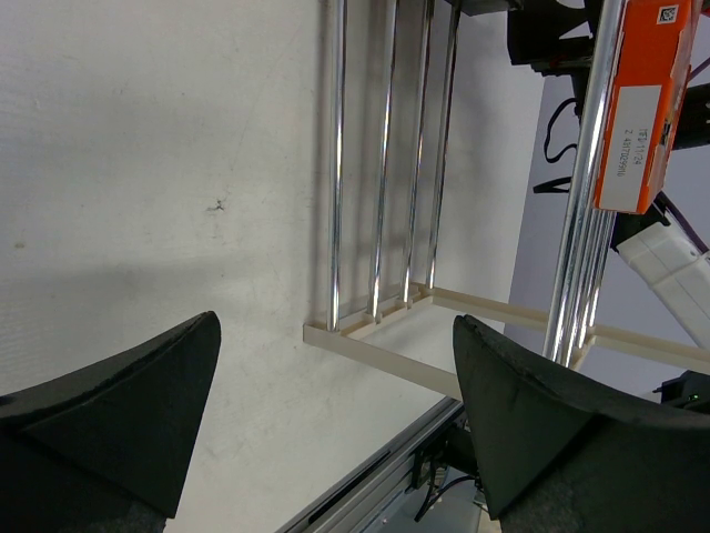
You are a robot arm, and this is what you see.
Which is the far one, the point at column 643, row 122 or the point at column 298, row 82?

point at column 298, row 82

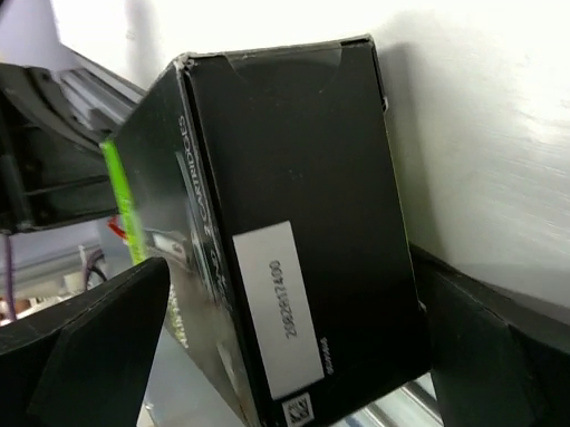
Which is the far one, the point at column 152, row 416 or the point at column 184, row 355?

point at column 152, row 416

